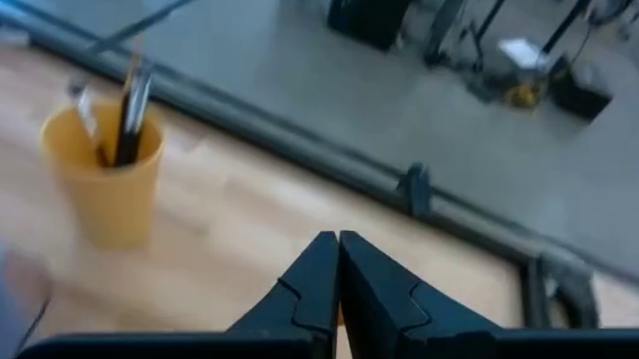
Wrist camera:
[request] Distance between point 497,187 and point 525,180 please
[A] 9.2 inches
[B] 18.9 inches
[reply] A
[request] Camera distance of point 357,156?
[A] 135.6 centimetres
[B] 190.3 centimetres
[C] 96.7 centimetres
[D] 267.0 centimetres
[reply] B
